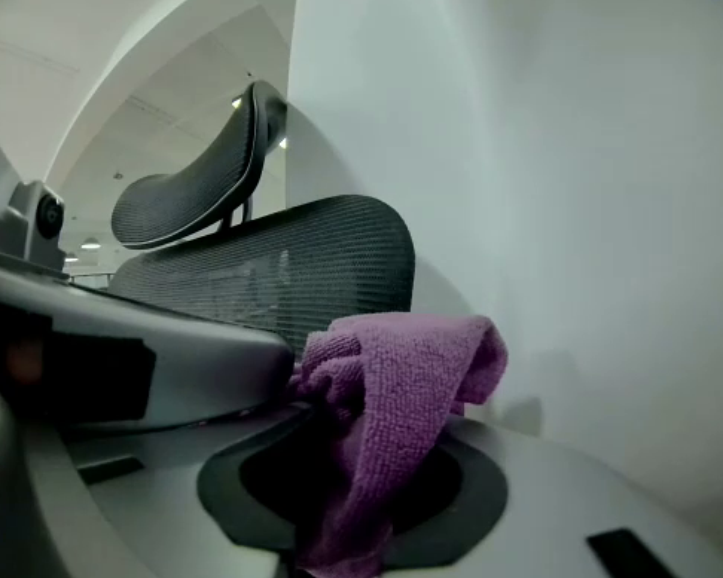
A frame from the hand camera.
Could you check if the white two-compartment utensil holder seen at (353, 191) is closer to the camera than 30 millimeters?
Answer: No white two-compartment utensil holder in this image.
